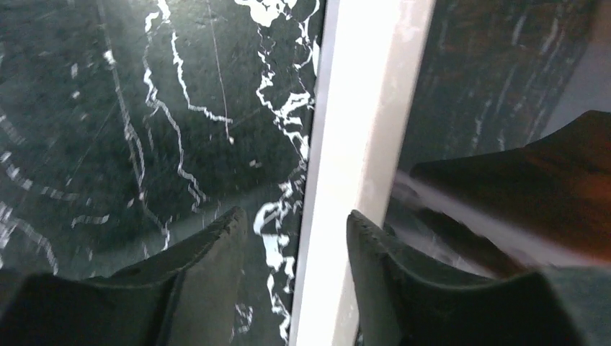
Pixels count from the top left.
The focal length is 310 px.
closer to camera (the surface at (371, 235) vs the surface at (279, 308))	The surface at (371, 235).
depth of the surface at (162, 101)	13 centimeters.
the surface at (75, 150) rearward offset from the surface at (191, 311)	4 centimeters.
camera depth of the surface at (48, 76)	11 centimeters.
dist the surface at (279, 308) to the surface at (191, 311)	16 centimeters.
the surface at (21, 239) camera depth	12 centimeters.
